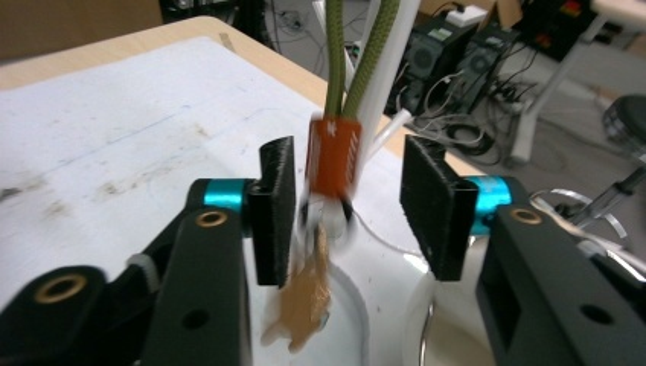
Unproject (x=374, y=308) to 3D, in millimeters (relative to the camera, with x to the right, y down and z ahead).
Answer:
(35, 85, 223)

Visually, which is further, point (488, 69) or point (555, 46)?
point (555, 46)

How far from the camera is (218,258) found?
62 millimetres

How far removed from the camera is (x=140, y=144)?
315 mm

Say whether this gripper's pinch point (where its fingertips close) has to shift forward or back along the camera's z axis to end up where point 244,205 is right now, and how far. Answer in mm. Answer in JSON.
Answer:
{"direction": "back", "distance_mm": 27}

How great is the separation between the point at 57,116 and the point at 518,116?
1.823 m

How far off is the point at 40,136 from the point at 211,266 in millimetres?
347

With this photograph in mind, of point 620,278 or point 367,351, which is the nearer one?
point 620,278

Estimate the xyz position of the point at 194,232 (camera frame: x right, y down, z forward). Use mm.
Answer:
(-27, 11, 70)

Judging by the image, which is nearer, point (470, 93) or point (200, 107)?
point (200, 107)

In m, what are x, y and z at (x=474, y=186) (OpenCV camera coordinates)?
(0.038, 0.001, 0.083)

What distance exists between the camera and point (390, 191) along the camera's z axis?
1.042ft

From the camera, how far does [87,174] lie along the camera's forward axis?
28.2 cm

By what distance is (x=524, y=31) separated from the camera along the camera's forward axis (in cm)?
233.4

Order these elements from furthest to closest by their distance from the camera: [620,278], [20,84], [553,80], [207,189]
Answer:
[553,80]
[20,84]
[207,189]
[620,278]

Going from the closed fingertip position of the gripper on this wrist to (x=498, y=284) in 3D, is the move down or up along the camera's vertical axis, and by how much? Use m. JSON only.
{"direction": "down", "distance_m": 0.017}

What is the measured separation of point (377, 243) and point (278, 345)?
4.07 inches

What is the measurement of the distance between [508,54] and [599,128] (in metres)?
0.729

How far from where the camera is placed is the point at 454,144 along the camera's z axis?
1.466 metres

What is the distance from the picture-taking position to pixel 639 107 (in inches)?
30.40

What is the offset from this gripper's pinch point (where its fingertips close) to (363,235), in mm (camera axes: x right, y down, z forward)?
(24, 36, 152)

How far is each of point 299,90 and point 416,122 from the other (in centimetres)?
121.3

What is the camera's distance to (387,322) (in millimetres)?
217

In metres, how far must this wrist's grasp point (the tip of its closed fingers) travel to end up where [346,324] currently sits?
0.147

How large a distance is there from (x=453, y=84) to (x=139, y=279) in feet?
5.479

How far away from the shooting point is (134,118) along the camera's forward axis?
0.337 metres

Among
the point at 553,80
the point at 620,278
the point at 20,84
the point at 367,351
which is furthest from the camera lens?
the point at 553,80
